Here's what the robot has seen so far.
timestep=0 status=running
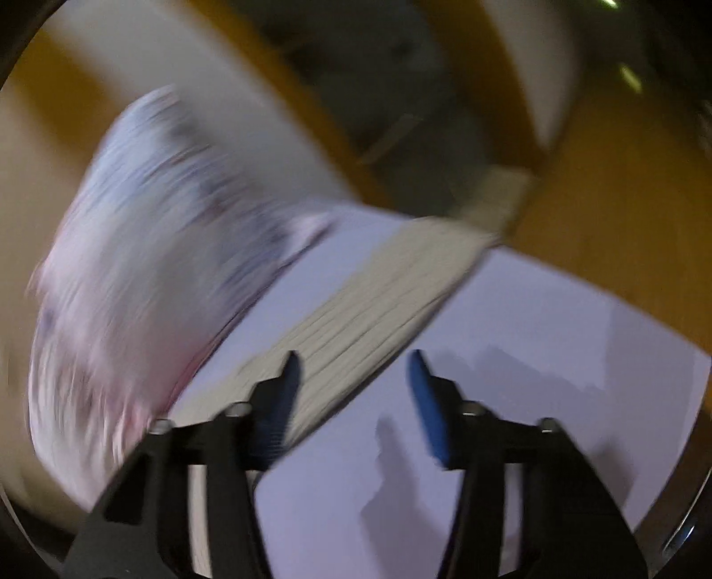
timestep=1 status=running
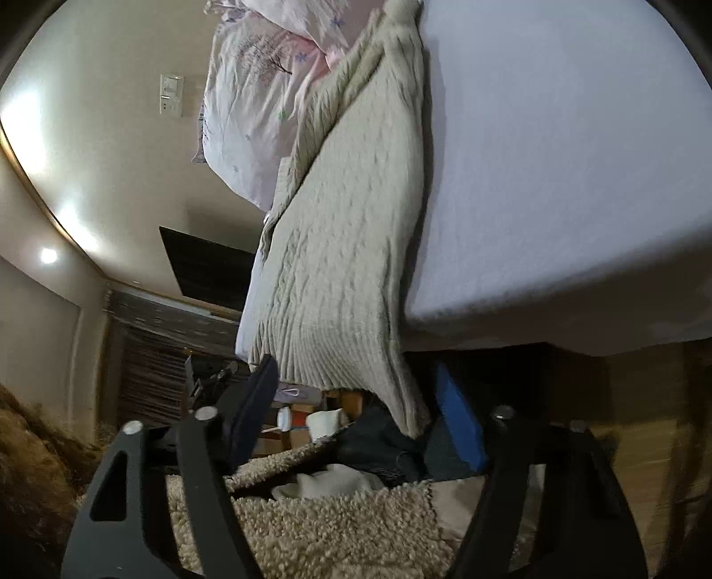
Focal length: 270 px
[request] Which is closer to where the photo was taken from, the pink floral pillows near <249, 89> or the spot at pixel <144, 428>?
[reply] The spot at pixel <144, 428>
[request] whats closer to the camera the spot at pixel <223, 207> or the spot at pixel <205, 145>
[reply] The spot at pixel <205, 145>
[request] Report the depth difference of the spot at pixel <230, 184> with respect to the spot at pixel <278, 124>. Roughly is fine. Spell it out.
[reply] Two hundred twenty-eight millimetres
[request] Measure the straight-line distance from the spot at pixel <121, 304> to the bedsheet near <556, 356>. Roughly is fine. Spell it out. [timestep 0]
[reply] Four hundred thirty-five millimetres
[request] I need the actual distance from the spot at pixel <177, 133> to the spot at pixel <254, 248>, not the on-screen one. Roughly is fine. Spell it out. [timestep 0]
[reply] One hundred ninety-six millimetres
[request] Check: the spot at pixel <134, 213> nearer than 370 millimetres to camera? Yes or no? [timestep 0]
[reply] Yes
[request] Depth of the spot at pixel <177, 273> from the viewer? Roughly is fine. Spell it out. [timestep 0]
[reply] Two hundred seventy-six millimetres
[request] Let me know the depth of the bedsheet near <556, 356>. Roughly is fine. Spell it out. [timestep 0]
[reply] One hundred forty-one millimetres
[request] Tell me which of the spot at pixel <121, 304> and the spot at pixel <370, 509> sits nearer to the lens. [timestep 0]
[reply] The spot at pixel <370, 509>
